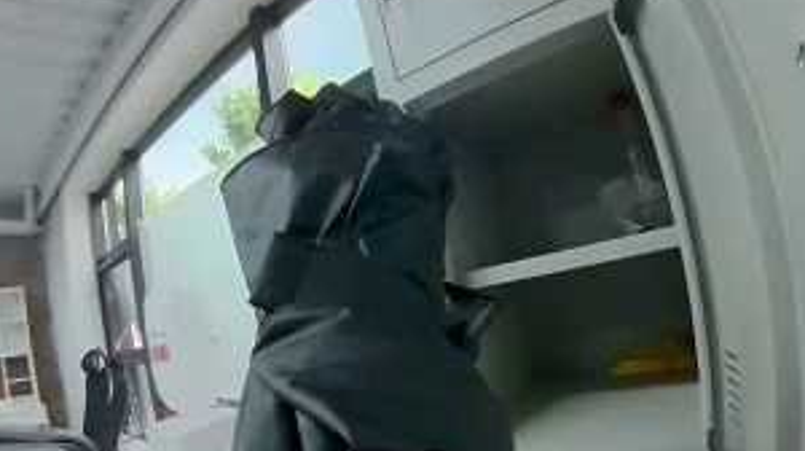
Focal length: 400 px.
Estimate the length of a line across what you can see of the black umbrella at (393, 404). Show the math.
Physical size ≈ 5.9 cm
Edges: (242, 404), (497, 404)
Size in the image = 497 − 242 = 255 px
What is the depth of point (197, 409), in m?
1.304
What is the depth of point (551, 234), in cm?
68.8
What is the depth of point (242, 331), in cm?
193.6
